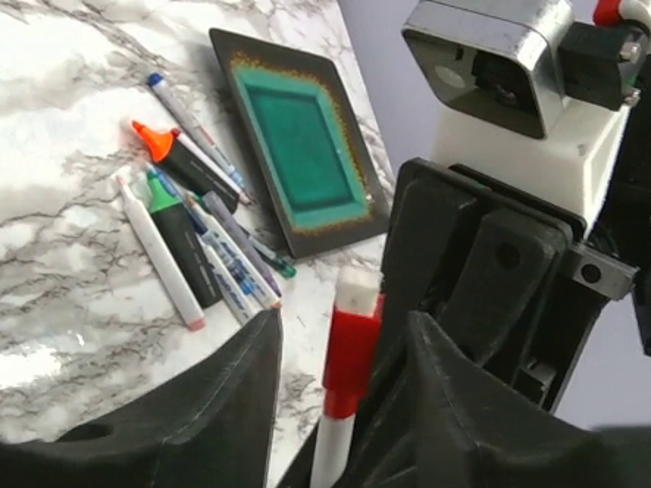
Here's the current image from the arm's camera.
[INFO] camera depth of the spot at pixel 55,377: 30.7 centimeters.
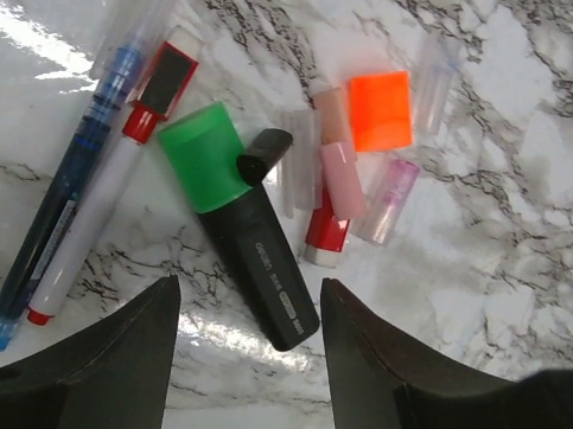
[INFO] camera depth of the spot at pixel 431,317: 24.4 centimeters.
